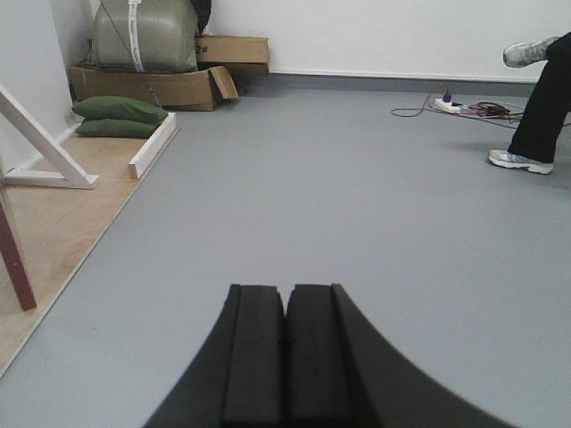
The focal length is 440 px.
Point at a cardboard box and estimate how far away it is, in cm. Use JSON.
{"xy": [244, 55], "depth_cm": 291.2}
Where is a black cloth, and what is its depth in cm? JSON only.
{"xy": [536, 135], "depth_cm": 212.2}
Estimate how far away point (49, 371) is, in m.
1.149
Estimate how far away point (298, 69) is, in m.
3.238
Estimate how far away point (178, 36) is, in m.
2.659
